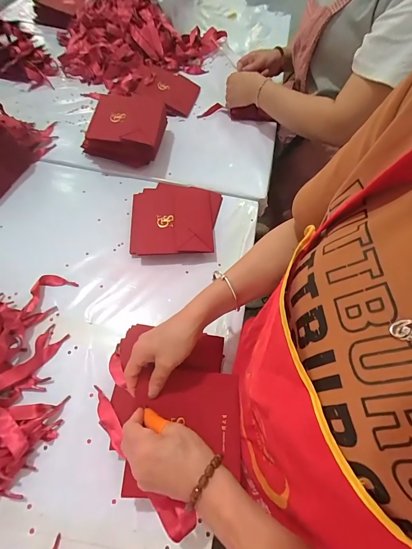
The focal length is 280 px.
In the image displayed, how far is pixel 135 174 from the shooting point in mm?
634

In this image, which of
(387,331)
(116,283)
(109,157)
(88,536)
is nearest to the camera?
(387,331)

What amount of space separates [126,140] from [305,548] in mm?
641

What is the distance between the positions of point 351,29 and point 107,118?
1.629 ft

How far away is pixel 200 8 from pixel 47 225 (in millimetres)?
955

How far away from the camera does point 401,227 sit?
0.160 meters

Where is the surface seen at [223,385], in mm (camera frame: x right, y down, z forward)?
(24, 150, 385)

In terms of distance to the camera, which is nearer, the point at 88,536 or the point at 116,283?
the point at 88,536

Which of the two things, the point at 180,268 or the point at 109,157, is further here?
the point at 109,157

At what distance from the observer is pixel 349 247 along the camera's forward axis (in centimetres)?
17.8

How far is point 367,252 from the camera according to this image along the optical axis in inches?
6.67

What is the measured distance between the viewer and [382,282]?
0.517 feet

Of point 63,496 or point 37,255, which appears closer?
point 63,496

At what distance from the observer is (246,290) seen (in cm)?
35.5

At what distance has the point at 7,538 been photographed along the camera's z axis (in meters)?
0.334

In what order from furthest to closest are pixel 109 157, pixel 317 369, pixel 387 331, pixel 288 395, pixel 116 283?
pixel 109 157 → pixel 116 283 → pixel 288 395 → pixel 317 369 → pixel 387 331

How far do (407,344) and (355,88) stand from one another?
1.858 feet

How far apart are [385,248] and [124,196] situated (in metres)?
0.549

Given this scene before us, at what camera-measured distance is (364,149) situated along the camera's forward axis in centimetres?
23.5

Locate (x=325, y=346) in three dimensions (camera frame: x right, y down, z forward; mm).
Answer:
(72, 43, 170)

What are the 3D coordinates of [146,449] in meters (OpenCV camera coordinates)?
(-0.057, 0.167, 0.271)

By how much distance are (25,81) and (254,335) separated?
918 mm

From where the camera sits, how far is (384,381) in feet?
0.468
